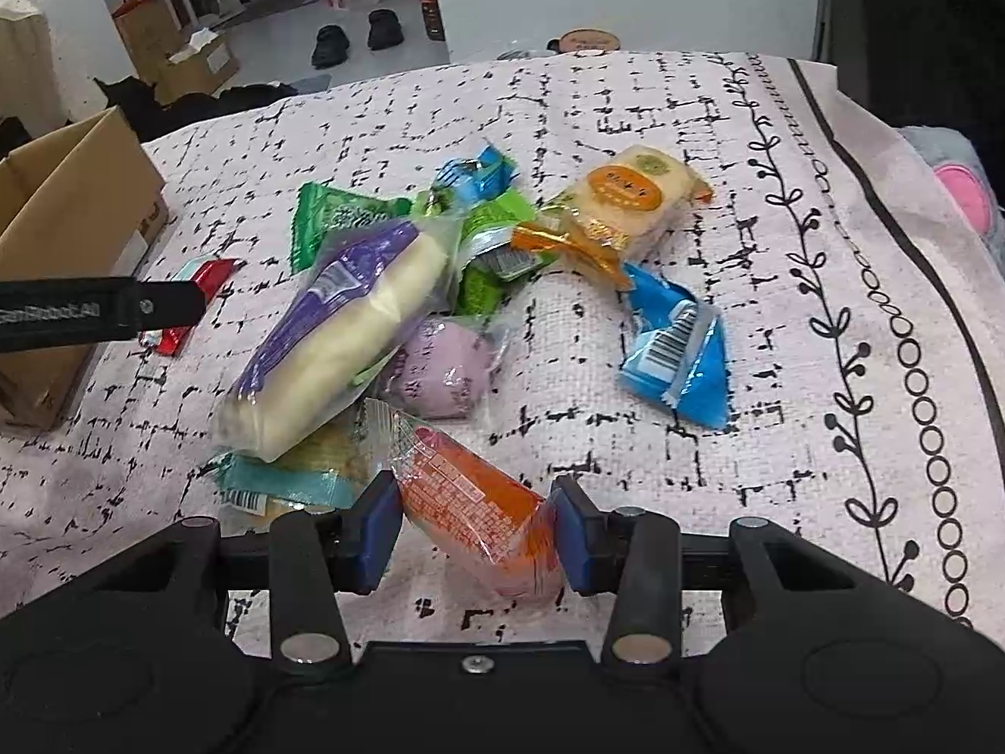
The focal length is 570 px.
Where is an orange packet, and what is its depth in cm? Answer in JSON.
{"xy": [493, 525], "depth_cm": 12.4}
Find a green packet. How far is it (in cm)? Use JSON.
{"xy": [489, 224], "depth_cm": 23.1}
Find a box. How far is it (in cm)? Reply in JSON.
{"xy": [72, 203], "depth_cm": 27.5}
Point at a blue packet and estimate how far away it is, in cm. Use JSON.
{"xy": [674, 364], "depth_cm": 18.4}
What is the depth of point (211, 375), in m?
0.265
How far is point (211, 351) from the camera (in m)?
0.276
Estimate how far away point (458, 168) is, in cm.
27.4
